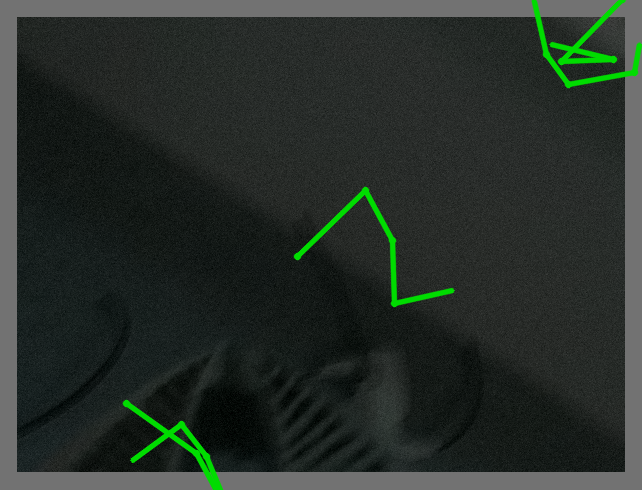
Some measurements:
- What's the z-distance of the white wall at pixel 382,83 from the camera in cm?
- Approximately 40.2 cm
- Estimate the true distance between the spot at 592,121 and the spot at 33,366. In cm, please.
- Approximately 35.2 cm
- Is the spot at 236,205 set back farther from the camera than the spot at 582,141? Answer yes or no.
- Yes
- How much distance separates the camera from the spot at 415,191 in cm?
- Approximately 45.6 cm
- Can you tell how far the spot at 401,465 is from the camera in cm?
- Approximately 9.6 cm
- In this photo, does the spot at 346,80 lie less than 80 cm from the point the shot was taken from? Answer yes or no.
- Yes
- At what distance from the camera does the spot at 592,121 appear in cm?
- Approximately 37.7 cm
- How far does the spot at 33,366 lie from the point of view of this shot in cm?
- Approximately 37.3 cm
